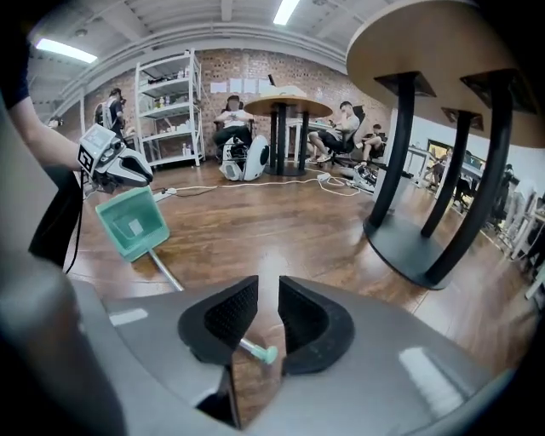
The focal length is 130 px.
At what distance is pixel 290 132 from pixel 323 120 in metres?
0.889

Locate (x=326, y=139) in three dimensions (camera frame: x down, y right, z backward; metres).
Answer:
(-1.115, 0.822, -1.681)

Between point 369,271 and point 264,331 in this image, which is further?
point 369,271

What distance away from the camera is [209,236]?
49.8 cm

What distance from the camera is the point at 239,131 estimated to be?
1572 mm

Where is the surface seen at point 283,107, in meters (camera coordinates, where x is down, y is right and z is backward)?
(-1.001, 0.108, -1.008)

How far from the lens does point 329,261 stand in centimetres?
40.7

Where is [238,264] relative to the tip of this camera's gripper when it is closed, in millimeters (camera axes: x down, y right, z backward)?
(112, -102, -285)

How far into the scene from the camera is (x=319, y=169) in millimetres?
1724

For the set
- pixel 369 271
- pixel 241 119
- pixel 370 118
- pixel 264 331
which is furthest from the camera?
pixel 370 118

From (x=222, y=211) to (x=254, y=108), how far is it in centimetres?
117.0

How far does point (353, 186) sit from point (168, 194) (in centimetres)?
163.0

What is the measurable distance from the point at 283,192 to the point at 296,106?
0.871m

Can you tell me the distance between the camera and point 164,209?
66.4 centimetres

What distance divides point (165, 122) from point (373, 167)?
480.2cm

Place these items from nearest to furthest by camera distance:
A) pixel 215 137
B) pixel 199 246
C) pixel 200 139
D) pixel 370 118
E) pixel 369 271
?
pixel 369 271
pixel 199 246
pixel 215 137
pixel 200 139
pixel 370 118

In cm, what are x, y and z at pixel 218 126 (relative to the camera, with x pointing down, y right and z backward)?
(-144.7, -88.4, -180.1)

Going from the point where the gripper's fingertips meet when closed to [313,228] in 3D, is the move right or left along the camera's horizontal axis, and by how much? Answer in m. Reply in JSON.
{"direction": "right", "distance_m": 0.198}

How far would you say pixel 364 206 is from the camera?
0.775m

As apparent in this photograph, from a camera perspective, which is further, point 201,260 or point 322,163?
point 322,163

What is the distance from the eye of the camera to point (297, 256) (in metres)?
0.425

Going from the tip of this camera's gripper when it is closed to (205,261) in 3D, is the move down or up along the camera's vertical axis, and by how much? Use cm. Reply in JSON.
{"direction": "down", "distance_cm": 10.8}

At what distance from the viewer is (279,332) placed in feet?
0.744

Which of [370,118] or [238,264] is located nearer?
[238,264]

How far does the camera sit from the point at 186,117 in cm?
177.2

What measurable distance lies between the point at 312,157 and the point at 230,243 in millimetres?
2364

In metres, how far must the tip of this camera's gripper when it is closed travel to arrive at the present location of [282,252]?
0.348
